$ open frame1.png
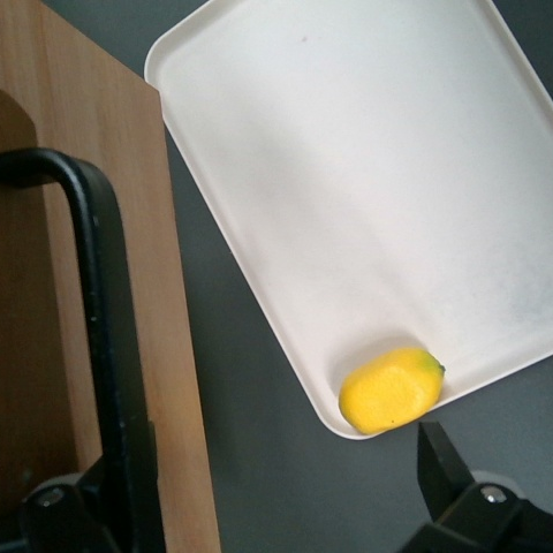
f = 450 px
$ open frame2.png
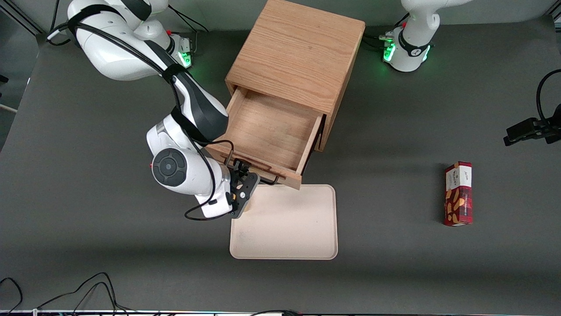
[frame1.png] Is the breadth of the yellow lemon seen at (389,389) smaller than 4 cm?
No

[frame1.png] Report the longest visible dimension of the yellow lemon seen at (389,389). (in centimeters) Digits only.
8

